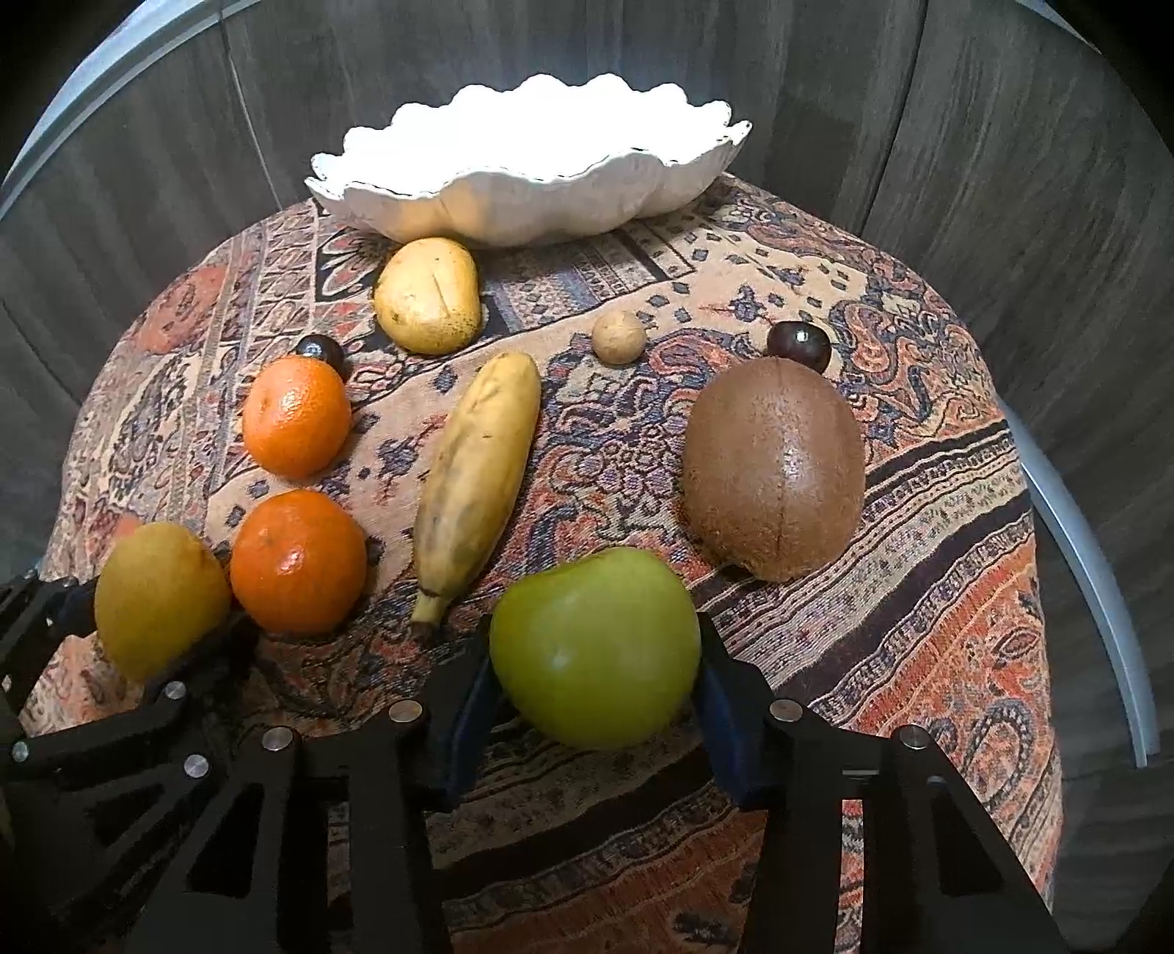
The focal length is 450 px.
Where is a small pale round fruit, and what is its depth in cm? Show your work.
Position in the image: (617, 336)
Endpoints: (591, 337), (646, 337)
Span in pixels = 646 - 591 = 55 px
Physical span ≈ 2.1 cm
Distance from the camera = focal length * physical span / span in pixels = 450 * 2.1 / 55 = 17.2 cm
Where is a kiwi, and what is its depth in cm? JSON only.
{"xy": [772, 468], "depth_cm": 10.7}
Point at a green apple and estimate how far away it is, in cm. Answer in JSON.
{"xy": [593, 641], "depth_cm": 8.1}
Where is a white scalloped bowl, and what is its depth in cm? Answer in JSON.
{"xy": [548, 160], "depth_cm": 28.5}
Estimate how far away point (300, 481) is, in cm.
15.5
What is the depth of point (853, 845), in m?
0.09
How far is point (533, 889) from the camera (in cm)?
9.0
